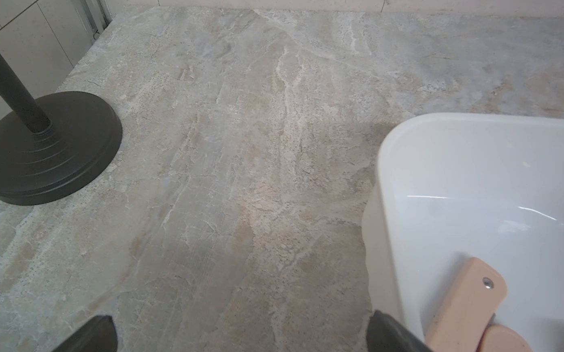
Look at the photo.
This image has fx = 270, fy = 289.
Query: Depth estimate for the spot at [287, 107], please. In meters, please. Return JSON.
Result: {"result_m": 0.257}
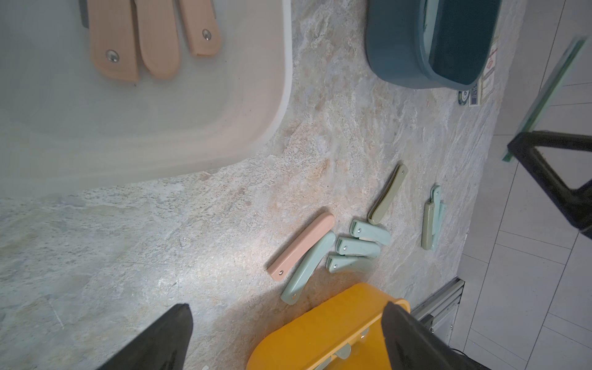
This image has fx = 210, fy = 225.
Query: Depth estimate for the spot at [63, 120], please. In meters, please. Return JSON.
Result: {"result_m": 0.117}
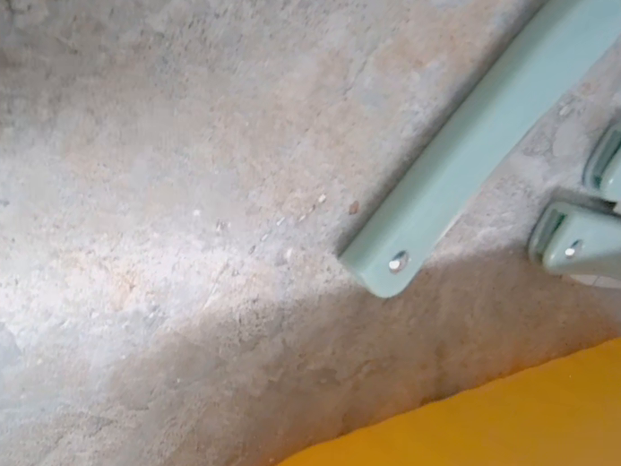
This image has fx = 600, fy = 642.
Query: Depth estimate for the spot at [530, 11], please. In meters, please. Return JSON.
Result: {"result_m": 0.184}
